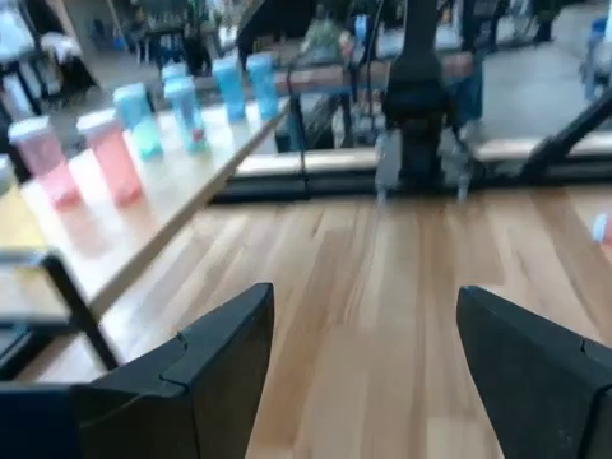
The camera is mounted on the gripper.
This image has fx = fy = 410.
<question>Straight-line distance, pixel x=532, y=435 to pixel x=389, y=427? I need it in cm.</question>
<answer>22.6 centimetres</answer>
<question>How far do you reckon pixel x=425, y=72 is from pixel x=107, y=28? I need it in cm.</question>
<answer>456.6 centimetres</answer>
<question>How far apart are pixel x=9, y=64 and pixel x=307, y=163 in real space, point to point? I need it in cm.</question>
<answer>389.7 centimetres</answer>
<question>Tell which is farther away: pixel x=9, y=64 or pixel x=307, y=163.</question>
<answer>pixel x=9, y=64</answer>
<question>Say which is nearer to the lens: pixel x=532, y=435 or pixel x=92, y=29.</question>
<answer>pixel x=532, y=435</answer>
